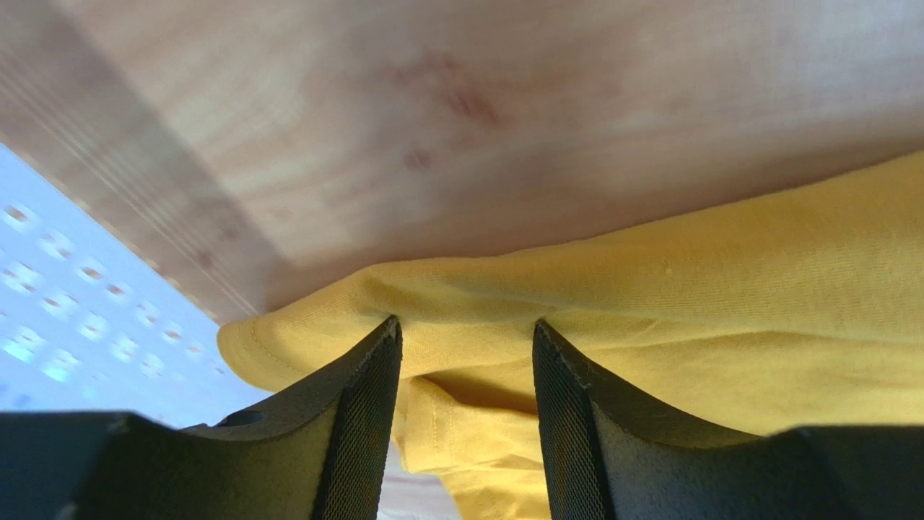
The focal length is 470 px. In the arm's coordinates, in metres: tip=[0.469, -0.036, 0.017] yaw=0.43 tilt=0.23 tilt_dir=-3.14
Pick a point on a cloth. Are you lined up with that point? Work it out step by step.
Cloth: at (746, 302)
Where the gripper would land: (466, 324)
Offset right in the image ≈ 0.069 m
Offset up in the image ≈ 0.037 m
Image right, in the arm's axes = (cos(yaw), sin(yaw)) = (cos(0.43), sin(0.43)) = (0.909, 0.417)
Image up, in the arm's axes = (-sin(yaw), cos(yaw)) = (-0.417, 0.909)
Move = offset right × image right + offset up × image up = 0.069 × (0.909, 0.417) + 0.037 × (-0.417, 0.909) = (0.047, 0.062) m
Target = tip + move = (0.469, -0.036) + (0.047, 0.062) = (0.516, 0.026) m
Length of the move = √(0.047² + 0.062²) = 0.078 m
Lined up (within 0.02 m)? 0.078 ≥ 0.02, so no
